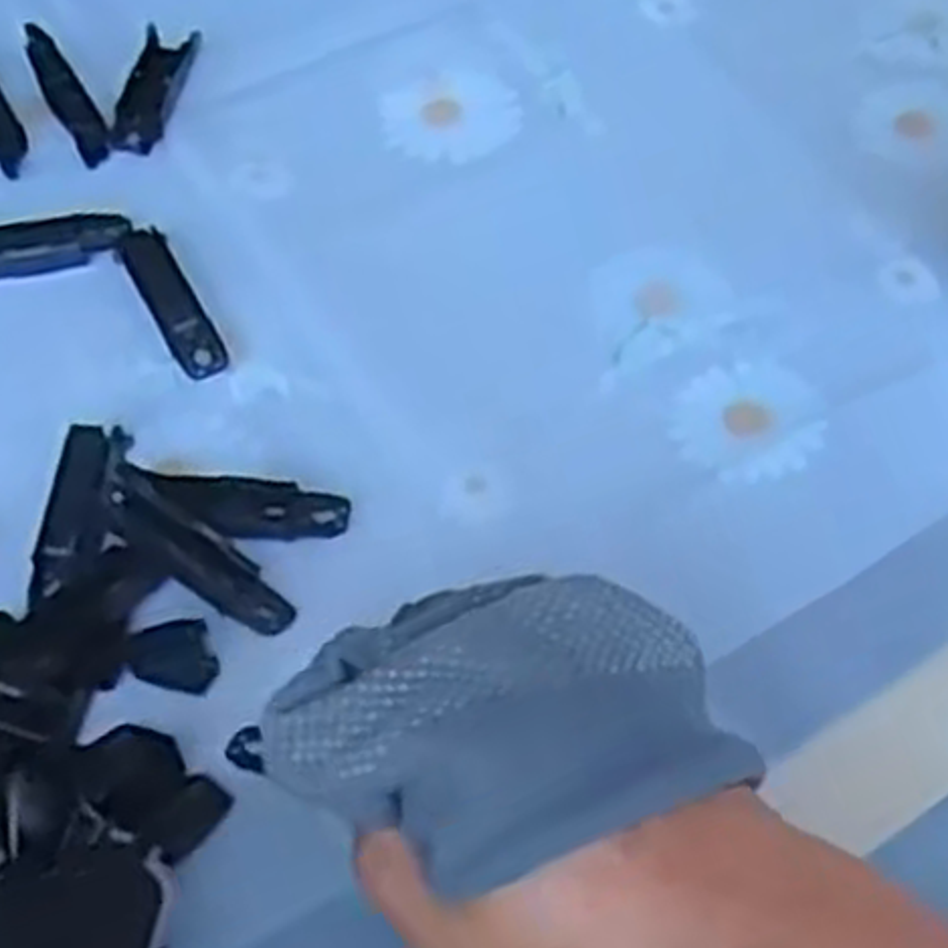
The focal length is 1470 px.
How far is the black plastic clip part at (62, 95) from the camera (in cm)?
51.1
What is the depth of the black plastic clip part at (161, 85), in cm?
51.5
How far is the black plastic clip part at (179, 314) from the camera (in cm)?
46.6
